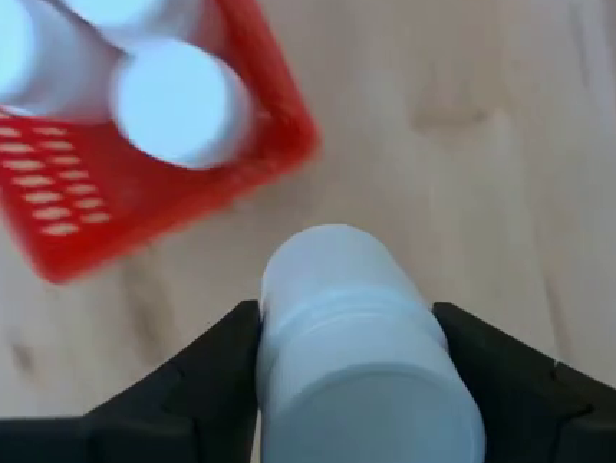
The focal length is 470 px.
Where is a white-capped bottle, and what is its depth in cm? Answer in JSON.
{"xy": [181, 102], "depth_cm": 14.4}
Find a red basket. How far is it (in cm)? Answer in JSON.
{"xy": [92, 199], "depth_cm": 20.1}
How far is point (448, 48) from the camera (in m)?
0.211
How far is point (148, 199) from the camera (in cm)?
21.8
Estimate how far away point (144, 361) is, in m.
0.235
